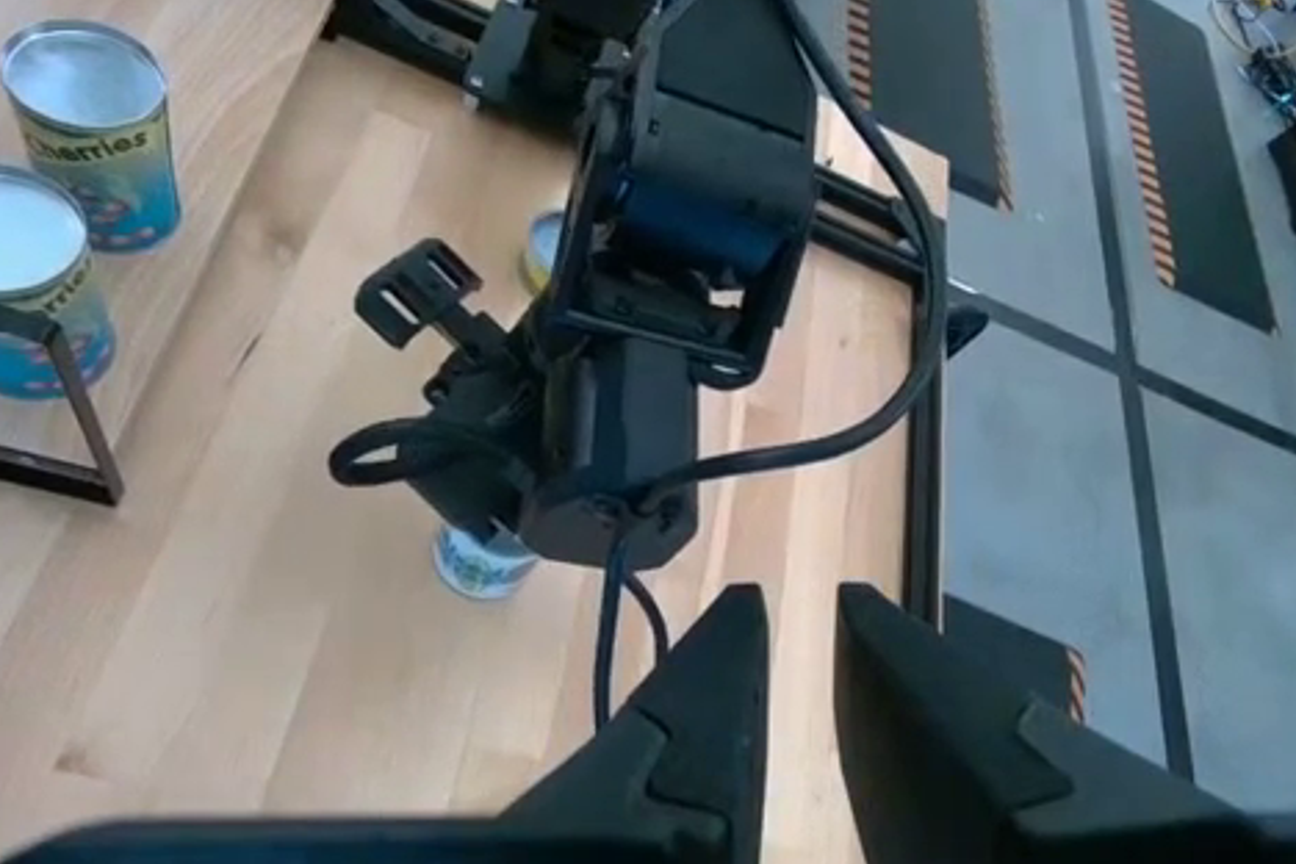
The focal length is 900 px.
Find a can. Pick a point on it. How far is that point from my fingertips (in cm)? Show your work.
Where the fingertips would meet: pixel (792, 620), depth ≈ 10.9 cm
Can: pixel (81, 73), depth ≈ 43.2 cm
Forward = object depth − fingertip depth = 43.2 − 10.9 = 32.3 cm
Right of the fingertips ≈ -31.5 cm
Down from the fingertips ≈ -21.1 cm
Distance = √(forward² + right² + down²) = √(32.3² + (-31.5)² + (-21.1)²) = 49.8 cm
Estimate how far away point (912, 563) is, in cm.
69.0
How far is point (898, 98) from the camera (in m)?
2.454
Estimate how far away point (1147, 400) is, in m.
2.355
